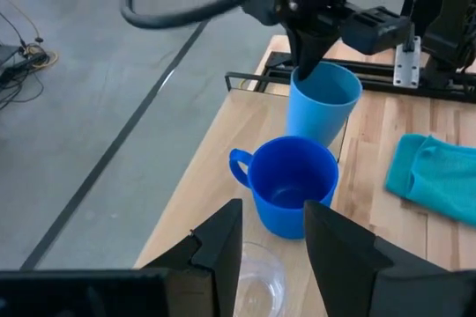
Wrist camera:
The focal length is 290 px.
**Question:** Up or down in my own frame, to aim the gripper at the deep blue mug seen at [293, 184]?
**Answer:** Down.

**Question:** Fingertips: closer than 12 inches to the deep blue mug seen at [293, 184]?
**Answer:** Yep.

